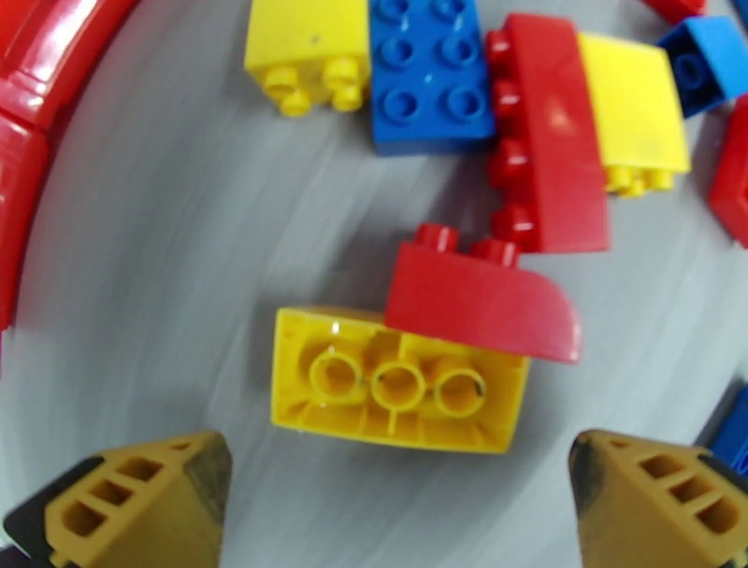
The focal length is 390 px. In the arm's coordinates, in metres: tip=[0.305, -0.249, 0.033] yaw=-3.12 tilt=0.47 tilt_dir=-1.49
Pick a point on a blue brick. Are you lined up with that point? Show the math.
Blue brick: pixel (430, 75)
Where the gripper would land: (401, 453)
Gap right in the image ≈ 0.007 m
Gap up in the image ≈ 0.101 m
Image right, in the arm's axes = (cos(yaw), sin(yaw)) = (cos(-3.12), sin(-3.12)) = (-1.000, -0.022)
Image up, in the arm's axes = (-sin(yaw), cos(yaw)) = (0.022, -1.000)
Move = gap right × image right + gap up × image up = 0.007 × (-1.000, -0.022) + 0.101 × (0.022, -1.000) = (-0.005, -0.101) m
Goal = tip + move = (0.305, -0.249) + (-0.005, -0.101) = (0.300, -0.350) m
Length of the move = √((-0.005)² + (-0.101)²) = 0.101 m
Lined up (within 0.02 m)? 0.101 ≥ 0.02, so no
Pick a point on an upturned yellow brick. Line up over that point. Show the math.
Upturned yellow brick: pixel (400, 391)
Where the gripper would land: (401, 453)
Gap right in the image ≈ -0.001 m
Gap up in the image ≈ 0.017 m
Image right, in the arm's axes = (cos(yaw), sin(yaw)) = (cos(-3.12), sin(-3.12)) = (-1.000, -0.022)
Image up, in the arm's axes = (-sin(yaw), cos(yaw)) = (0.022, -1.000)
Move = gap right × image right + gap up × image up = -0.001 × (-1.000, -0.022) + 0.017 × (0.022, -1.000) = (0.001, -0.017) m
Goal = tip + move = (0.305, -0.249) + (0.001, -0.017) = (0.306, -0.266) m
Length of the move = √(0.001² + (-0.017)²) = 0.017 m
Already lined up (within 0.02 m)? 0.017 < 0.02, so yes
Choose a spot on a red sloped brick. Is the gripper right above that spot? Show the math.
Red sloped brick: pixel (477, 303)
Where the gripper would land: (401, 453)
Gap right in the image ≈ 0.016 m
Gap up in the image ≈ 0.042 m
Image right, in the arm's axes = (cos(yaw), sin(yaw)) = (cos(-3.12), sin(-3.12)) = (-1.000, -0.022)
Image up, in the arm's axes = (-sin(yaw), cos(yaw)) = (0.022, -1.000)
Move = gap right × image right + gap up × image up = 0.016 × (-1.000, -0.022) + 0.042 × (0.022, -1.000) = (-0.015, -0.042) m
Goal = tip + move = (0.305, -0.249) + (-0.015, -0.042) = (0.290, -0.291) m
Length of the move = √((-0.015)² + (-0.042)²) = 0.045 m
Lined up (within 0.02 m)? 0.045 ≥ 0.02, so no
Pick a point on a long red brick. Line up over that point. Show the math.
Long red brick: pixel (552, 140)
Where the gripper would land: (401, 453)
Gap right in the image ≈ 0.035 m
Gap up in the image ≈ 0.079 m
Image right, in the arm's axes = (cos(yaw), sin(yaw)) = (cos(-3.12), sin(-3.12)) = (-1.000, -0.022)
Image up, in the arm's axes = (-sin(yaw), cos(yaw)) = (0.022, -1.000)
Move = gap right × image right + gap up × image up = 0.035 × (-1.000, -0.022) + 0.079 × (0.022, -1.000) = (-0.033, -0.080) m
Goal = tip + move = (0.305, -0.249) + (-0.033, -0.080) = (0.272, -0.329) m
Length of the move = √((-0.033)² + (-0.080)²) = 0.087 m
Already lined up (within 0.02 m)? 0.087 ≥ 0.02, so no
